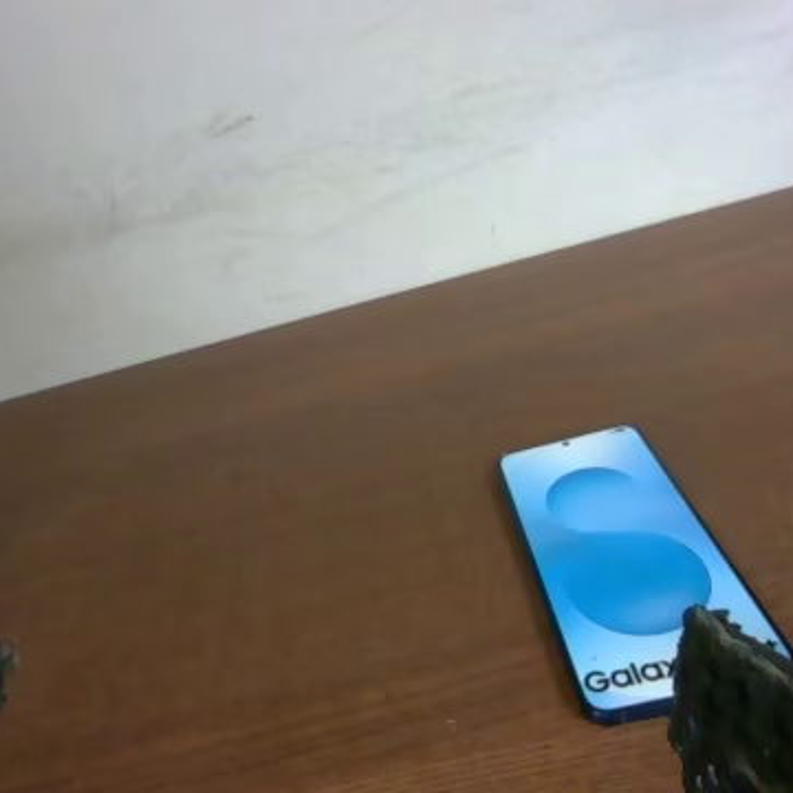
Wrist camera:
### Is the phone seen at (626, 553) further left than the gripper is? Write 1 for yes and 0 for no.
0

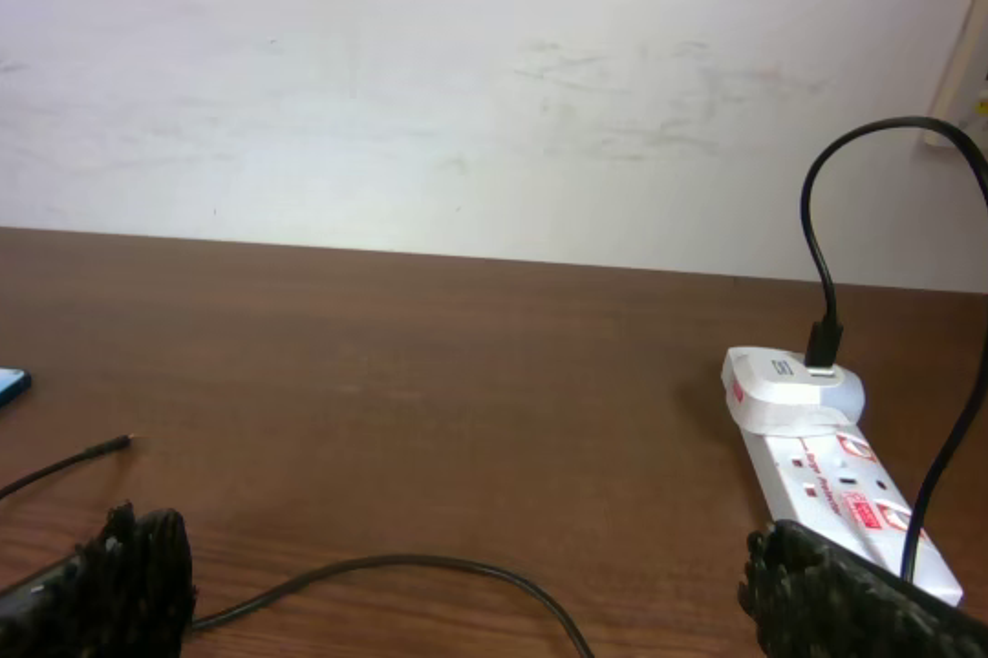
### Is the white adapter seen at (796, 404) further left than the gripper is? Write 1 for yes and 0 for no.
0

